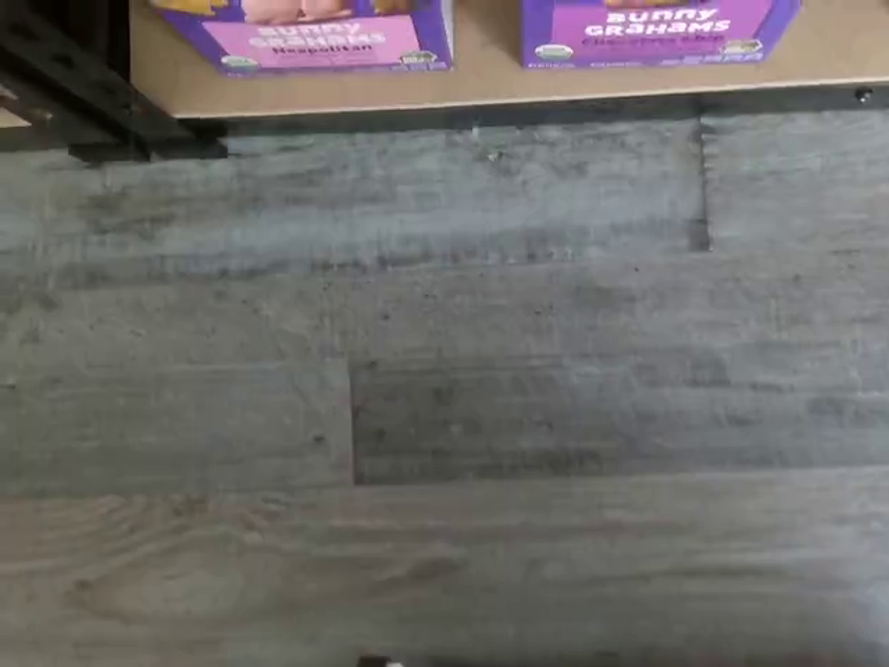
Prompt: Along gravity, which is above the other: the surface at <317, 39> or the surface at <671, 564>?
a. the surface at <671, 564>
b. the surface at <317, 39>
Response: b

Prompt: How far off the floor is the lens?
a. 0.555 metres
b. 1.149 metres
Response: a

